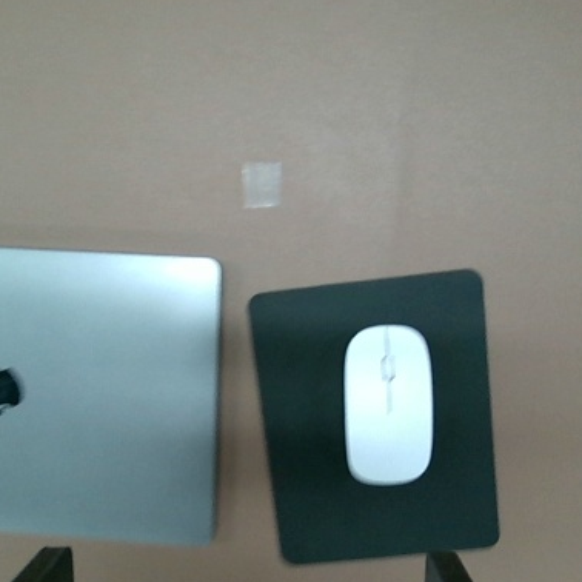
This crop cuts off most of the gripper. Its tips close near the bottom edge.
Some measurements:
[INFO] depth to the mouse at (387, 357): 0.411 meters.
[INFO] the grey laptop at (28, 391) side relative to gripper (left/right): Left.
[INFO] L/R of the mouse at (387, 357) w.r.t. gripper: Right.
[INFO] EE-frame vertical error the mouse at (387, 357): Up by 0.027 meters.
